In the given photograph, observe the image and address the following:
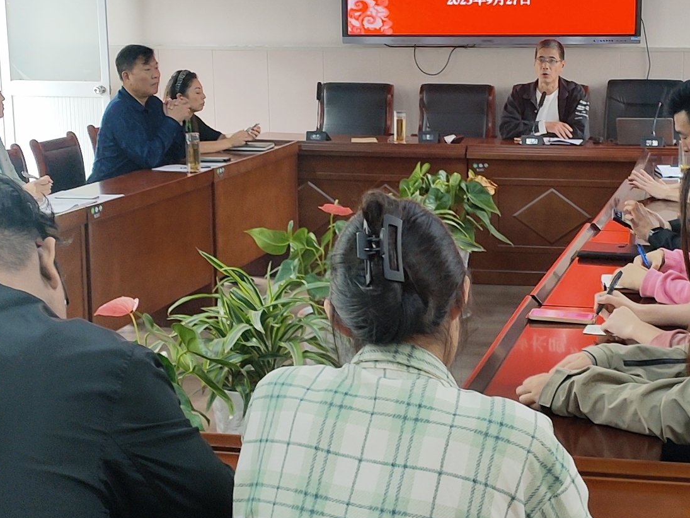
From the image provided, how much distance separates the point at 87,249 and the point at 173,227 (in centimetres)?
71

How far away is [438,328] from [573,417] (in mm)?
688

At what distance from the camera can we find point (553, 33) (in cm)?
686

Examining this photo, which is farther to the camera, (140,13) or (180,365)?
(140,13)

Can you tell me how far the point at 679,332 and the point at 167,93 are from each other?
3731 millimetres

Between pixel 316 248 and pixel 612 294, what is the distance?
0.67 meters

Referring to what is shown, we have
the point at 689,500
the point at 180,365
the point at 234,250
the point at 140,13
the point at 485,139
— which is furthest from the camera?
the point at 140,13

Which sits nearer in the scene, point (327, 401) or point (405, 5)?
point (327, 401)

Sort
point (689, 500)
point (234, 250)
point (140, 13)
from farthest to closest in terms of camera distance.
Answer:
point (140, 13)
point (234, 250)
point (689, 500)

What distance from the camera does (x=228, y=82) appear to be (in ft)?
25.1

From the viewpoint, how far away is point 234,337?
182 cm

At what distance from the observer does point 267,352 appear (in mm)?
1878

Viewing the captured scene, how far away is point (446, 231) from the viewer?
1.30 m

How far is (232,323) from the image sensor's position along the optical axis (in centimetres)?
191

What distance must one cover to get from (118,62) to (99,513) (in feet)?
13.5

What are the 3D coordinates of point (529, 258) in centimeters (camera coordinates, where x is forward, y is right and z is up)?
(572, 93, 0)

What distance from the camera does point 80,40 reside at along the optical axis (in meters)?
7.78

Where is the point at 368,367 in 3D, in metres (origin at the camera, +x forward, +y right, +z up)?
(1.22, 0.03, -0.11)

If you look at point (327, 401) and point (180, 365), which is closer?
point (327, 401)

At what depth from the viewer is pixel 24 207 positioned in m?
1.50

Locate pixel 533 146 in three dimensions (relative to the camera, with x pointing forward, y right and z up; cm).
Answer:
(569, 94, 56)

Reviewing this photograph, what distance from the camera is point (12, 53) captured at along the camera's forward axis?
793 centimetres

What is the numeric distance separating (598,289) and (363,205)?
1.61 m
